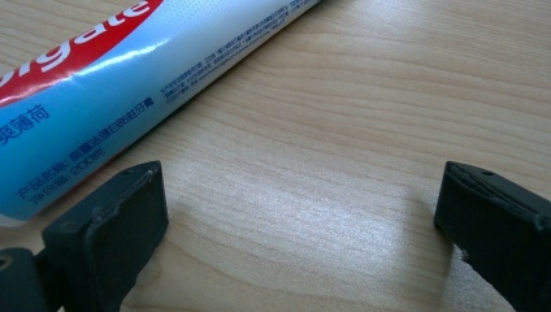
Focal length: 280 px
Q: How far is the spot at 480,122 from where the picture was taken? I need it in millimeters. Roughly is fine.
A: 116
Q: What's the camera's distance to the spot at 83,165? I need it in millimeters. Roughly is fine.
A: 91
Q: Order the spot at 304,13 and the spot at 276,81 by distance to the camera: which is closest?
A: spot at 276,81
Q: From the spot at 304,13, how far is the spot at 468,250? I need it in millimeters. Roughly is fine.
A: 128
